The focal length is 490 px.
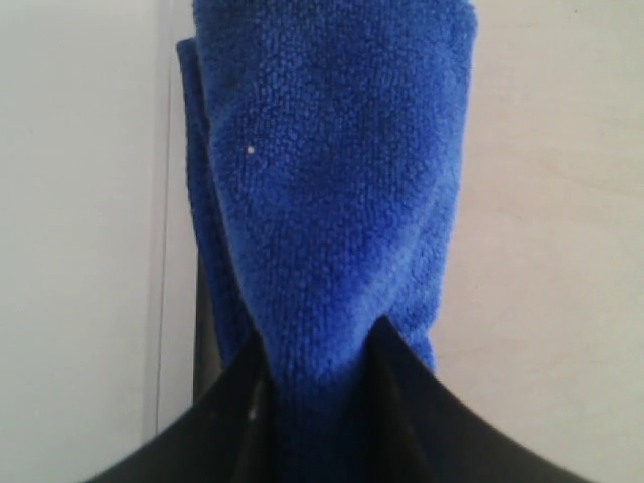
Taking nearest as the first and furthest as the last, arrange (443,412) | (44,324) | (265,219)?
(443,412)
(265,219)
(44,324)

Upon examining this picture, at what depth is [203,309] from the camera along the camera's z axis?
0.476ft

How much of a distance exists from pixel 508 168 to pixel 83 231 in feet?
0.431

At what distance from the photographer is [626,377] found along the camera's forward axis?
0.152 meters

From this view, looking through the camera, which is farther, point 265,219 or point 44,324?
point 44,324

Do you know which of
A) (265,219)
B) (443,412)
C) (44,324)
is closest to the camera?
(443,412)

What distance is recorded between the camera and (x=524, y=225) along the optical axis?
156 mm

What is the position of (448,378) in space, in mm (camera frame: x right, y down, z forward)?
(38, 47, 149)

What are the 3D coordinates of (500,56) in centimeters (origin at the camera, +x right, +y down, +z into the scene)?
(5.9, -5.4, 16.3)

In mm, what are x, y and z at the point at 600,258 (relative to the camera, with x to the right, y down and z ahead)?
(87, 11, 156)

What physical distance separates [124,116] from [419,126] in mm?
95

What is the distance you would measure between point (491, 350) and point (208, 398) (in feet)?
0.340

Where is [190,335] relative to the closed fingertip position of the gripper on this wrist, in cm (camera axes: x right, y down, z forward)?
(-3.7, 0.1, 2.4)

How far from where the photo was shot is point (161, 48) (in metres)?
0.155

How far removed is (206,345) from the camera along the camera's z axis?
144 mm

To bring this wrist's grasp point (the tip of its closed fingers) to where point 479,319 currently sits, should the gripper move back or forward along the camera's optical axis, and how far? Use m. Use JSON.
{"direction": "forward", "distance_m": 0.032}

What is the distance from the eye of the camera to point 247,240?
9.3 cm

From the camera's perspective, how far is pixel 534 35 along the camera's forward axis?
16.5 cm

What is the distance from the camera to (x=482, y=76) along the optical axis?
0.162 meters

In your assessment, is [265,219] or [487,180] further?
[487,180]

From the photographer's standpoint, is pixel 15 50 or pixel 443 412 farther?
pixel 15 50

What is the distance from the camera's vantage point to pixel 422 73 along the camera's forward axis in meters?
0.103

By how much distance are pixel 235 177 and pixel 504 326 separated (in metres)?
0.101

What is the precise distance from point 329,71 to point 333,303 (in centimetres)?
4.6

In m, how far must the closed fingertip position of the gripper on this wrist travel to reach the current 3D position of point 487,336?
0.060

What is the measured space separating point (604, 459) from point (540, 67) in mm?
123

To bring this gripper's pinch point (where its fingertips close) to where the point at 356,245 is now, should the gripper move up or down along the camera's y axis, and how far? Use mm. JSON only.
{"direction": "up", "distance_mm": 28}
